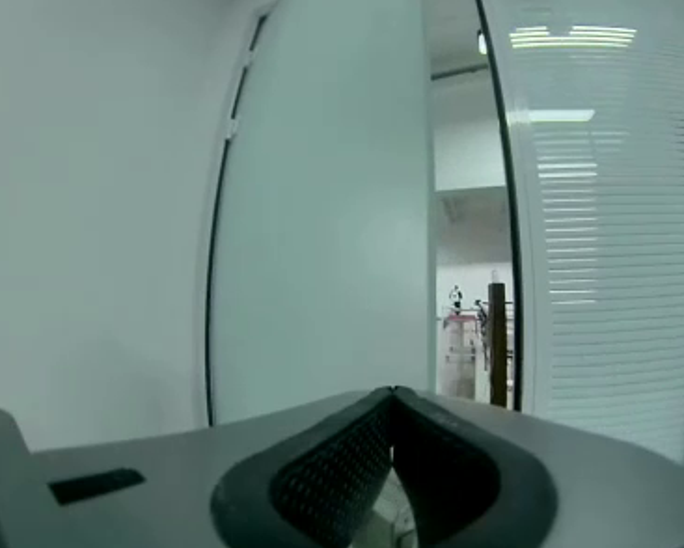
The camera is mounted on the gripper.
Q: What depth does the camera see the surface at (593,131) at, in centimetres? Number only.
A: 47.9
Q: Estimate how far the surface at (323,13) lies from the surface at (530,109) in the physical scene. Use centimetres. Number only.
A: 98.8
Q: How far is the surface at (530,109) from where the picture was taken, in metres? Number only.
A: 0.555
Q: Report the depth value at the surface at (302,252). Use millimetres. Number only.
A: 858
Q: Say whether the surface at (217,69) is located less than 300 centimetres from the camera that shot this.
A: Yes
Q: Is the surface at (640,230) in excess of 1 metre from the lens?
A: No
